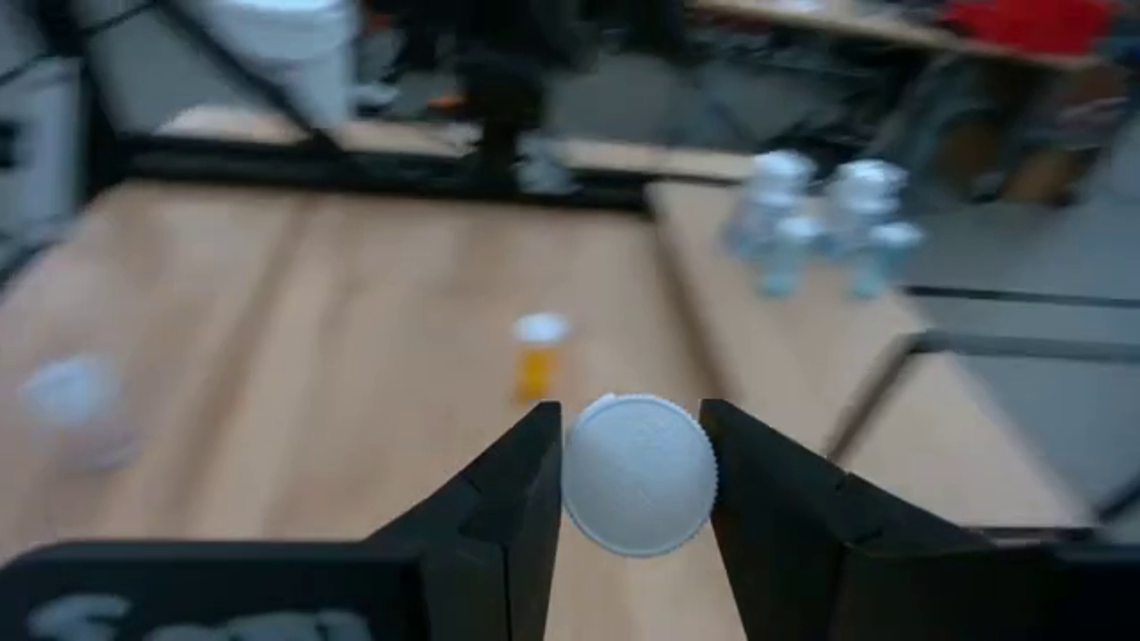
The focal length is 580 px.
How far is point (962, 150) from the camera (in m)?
3.22
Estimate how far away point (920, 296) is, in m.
2.25
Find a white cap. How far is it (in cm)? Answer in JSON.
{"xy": [638, 462], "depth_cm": 8.9}
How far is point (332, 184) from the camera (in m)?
0.57
